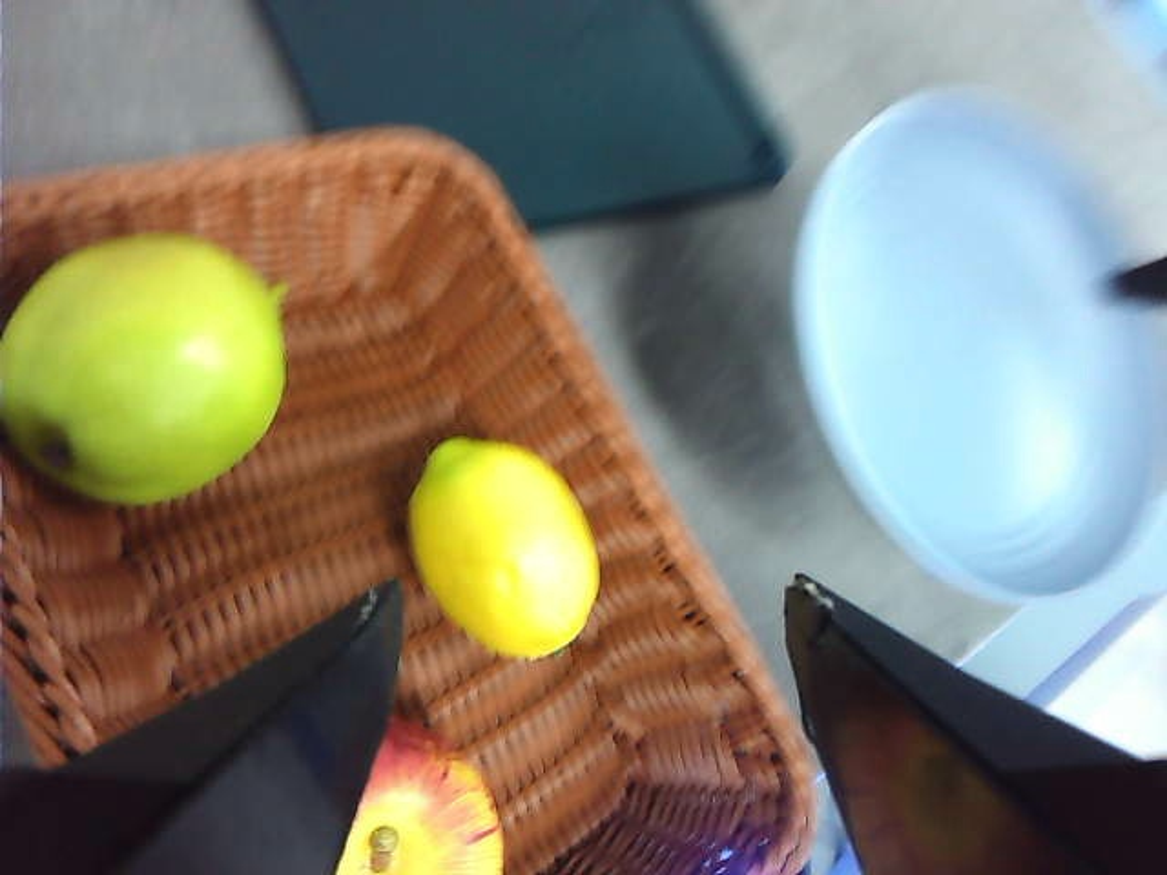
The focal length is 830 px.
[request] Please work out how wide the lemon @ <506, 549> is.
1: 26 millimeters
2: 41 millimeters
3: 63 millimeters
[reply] 3
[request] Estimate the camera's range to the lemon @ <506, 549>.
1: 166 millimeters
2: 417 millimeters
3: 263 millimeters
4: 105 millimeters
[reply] 3
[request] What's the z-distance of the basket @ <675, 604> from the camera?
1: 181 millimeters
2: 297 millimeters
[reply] 2
